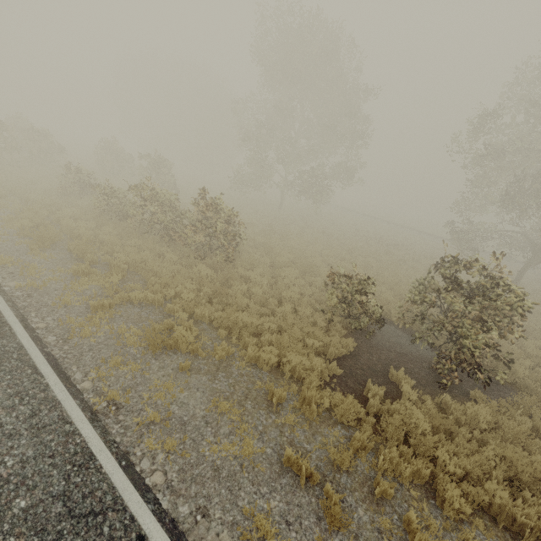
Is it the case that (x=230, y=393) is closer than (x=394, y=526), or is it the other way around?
(x=394, y=526)

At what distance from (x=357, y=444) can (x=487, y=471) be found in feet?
8.09

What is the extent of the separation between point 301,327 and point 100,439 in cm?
582

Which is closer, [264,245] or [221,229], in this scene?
[221,229]

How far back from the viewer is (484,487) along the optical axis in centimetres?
493

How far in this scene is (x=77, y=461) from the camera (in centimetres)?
385

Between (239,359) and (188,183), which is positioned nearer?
(239,359)

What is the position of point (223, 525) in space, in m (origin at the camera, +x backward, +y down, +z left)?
(-3.70, 3.48, 0.64)

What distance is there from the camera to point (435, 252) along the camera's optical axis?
88.5 ft

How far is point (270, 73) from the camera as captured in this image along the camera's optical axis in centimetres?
2392

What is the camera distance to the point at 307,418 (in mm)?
5637

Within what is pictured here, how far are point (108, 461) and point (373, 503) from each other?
417 centimetres

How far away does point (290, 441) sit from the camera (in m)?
5.05

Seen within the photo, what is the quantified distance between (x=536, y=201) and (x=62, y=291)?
949 inches

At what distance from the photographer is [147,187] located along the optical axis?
1198 centimetres

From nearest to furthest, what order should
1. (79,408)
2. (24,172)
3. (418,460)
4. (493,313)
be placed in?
(79,408)
(418,460)
(493,313)
(24,172)

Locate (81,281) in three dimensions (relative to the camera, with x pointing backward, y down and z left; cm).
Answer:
(-819, 32, 572)

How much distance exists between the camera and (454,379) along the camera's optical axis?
8.42m

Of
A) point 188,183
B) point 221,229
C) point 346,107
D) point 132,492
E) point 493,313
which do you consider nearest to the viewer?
point 132,492
